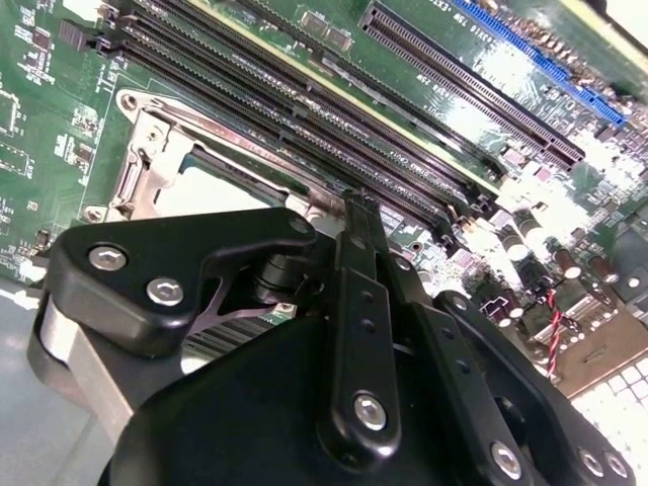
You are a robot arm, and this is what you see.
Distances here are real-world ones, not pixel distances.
point (274,223) / point (282,410) distance - 5.8 cm
point (419,20) depth (from camera) - 12.5 cm
closer: point (48,192) or point (274,223) - point (274,223)
point (168,110) z-depth - 14.3 cm
nearest to cam (point (279,228)|point (282,410)) - point (282,410)
d(point (106,355), point (168,110)) - 10.1 cm
